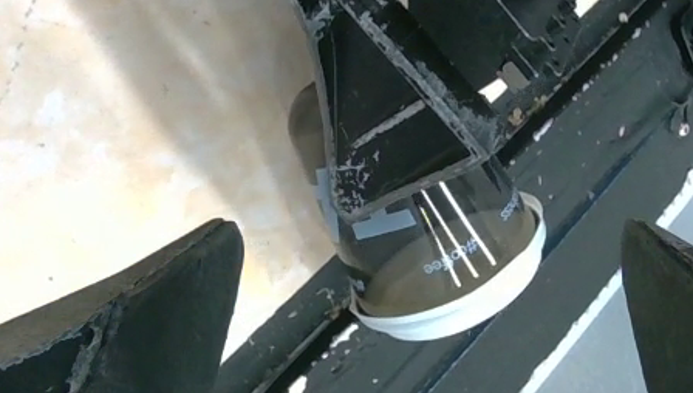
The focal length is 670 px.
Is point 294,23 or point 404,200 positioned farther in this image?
point 294,23

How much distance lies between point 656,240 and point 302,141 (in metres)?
0.179

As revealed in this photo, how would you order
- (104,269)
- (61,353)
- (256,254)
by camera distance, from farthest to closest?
1. (256,254)
2. (104,269)
3. (61,353)

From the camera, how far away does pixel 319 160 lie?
266mm

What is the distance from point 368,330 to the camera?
33.8 cm

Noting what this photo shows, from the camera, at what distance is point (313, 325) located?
32.7 centimetres

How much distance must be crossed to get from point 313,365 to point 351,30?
7.16 inches

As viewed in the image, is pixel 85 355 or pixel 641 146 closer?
pixel 85 355

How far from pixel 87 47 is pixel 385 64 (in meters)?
0.122

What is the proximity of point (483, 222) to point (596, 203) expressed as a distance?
0.182 meters

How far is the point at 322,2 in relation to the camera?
0.192 metres

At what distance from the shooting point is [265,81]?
0.290 meters

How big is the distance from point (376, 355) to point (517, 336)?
0.090 meters

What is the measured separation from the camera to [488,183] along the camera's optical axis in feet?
0.780

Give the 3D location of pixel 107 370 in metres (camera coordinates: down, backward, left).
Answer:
(0.023, -0.095, 0.031)

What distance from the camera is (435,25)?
0.195 meters

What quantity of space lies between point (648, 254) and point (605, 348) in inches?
12.75

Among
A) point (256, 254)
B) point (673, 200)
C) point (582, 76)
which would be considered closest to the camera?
point (256, 254)

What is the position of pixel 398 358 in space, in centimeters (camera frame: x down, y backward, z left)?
(8.3, -34.9, -2.8)

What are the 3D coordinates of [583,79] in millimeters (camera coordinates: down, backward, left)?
(-69, -378, -140)

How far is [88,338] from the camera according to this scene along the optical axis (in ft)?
0.297

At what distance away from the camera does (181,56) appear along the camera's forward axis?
273 mm

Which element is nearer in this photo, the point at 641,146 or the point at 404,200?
the point at 404,200
